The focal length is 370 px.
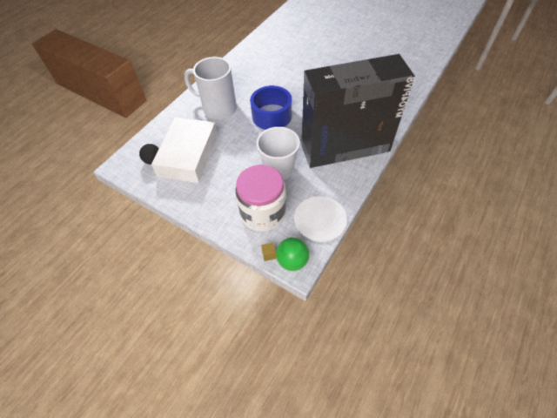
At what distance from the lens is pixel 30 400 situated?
1155 mm

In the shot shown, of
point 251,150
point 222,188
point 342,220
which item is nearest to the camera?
point 342,220

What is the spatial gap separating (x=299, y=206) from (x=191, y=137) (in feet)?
0.881

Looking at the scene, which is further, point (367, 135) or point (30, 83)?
point (30, 83)

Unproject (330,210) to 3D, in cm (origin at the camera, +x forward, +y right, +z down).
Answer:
(69.6, 9.7, 0.2)

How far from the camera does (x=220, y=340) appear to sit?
123.9cm

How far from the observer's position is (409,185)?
1.572 metres

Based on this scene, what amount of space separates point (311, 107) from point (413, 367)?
94.0cm

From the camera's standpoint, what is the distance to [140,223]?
1503mm

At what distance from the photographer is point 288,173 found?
28.70 inches

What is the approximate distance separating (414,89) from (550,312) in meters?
0.951

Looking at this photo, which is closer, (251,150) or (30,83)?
(251,150)

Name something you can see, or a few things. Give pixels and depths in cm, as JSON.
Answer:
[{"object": "coaster", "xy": [320, 219], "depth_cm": 68.6}, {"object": "cube", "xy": [268, 252], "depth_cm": 63.1}, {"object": "jar", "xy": [261, 197], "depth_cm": 60.5}, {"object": "box", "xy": [185, 150], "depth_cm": 74.1}]

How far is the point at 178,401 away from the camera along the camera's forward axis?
1.142 m

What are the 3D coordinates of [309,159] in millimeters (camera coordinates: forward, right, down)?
(743, 62, -98)

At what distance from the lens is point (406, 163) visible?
5.373 feet

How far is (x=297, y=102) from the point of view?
0.869 m

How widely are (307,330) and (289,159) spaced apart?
75.9 centimetres
